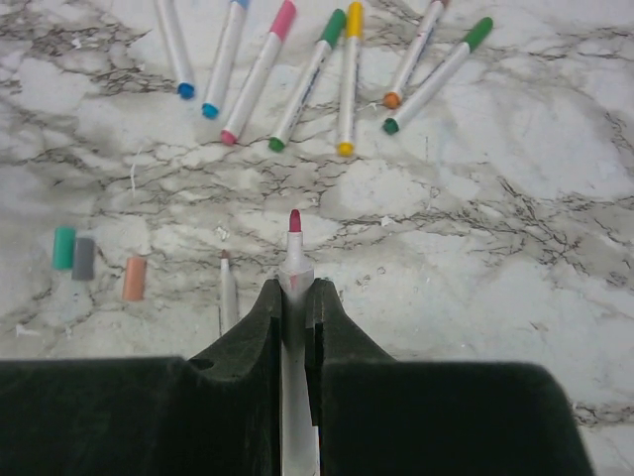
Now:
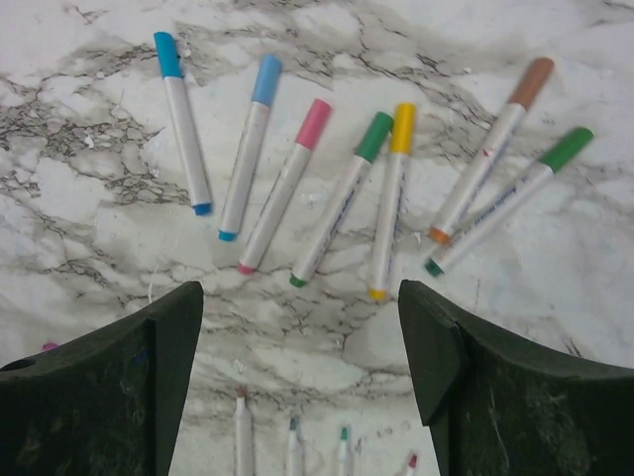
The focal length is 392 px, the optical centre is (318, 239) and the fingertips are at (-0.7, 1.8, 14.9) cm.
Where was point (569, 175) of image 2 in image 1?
[480, 55]
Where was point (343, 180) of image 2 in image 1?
[310, 61]
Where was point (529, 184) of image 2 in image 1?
[454, 55]
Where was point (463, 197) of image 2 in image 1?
[406, 67]
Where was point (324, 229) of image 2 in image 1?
[297, 98]
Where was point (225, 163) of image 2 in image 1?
[206, 57]
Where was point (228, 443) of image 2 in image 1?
[212, 314]
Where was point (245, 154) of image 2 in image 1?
[226, 41]
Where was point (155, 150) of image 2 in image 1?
[142, 48]
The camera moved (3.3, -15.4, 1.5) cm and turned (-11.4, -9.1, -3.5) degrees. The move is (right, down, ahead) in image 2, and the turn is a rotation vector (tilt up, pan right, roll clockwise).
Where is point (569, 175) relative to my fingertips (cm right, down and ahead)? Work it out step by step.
Match in image 1: (480, 55)
Lens distortion: small
Corrected for the turn = (480, 55) rotated by (11.4, 9.1, 3.5) degrees = (604, -61)
Parallax in y = -61 - 175 = -236 px
Pixels from centre = -61 - 239 = -300 px
Depth = (focal length * move down - pixels from centre * move ahead) / parallax = (392 * (-15.4) - (-300) * 1.5) / (-236) = (-6036.8 - (-450)) / (-236) = -5586.8 / (-236) = 23.7 cm
Right of the camera ≈ 15.4 cm
Down from the camera ≈ -4.0 cm
Offset = (right, down, depth) - fingertips = (15.4, -4.0, 23.7) - (-0.7, 1.8, 14.9) = (16.1, -5.8, 8.8) cm
Would closing now pinch that exact spot? no
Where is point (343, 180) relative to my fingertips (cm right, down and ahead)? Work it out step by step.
Match in image 1: (310, 61)
Lens distortion: small
Corrected for the turn = (310, 61) rotated by (11.4, 9.1, 3.5) degrees = (391, -45)
Parallax in y = -45 - 180 = -225 px
Pixels from centre = -45 - 239 = -284 px
Depth = (focal length * move down - pixels from centre * move ahead) / parallax = (392 * (-15.4) - (-284) * 1.5) / (-225) = (-6036.8 - (-426)) / (-225) = -5610.8 / (-225) = 24.9 cm
Right of the camera = (x - centre x) * depth / focal length = (343 - 318) * 24.9 / 392 = 1.6 cm
Down from the camera = (y - centre y) * depth / focal length = (180 - 239) * 24.9 / 392 = -3.7 cm
Offset = (right, down, depth) - fingertips = (1.6, -3.7, 24.9) - (-0.7, 1.8, 14.9) = (2.3, -5.5, 10.0) cm
Would closing now pinch that exact spot? no
